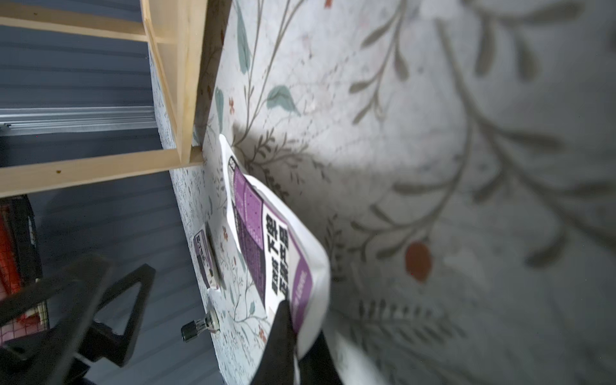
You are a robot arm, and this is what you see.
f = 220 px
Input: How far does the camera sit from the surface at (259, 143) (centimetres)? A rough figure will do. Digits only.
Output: 13
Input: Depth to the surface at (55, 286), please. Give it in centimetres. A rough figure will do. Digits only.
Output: 13
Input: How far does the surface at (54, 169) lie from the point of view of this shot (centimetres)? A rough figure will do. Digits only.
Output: 19
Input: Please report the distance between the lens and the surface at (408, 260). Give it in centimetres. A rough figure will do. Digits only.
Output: 6
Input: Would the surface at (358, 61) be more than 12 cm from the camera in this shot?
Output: no
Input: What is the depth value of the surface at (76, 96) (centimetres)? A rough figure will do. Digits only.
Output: 57
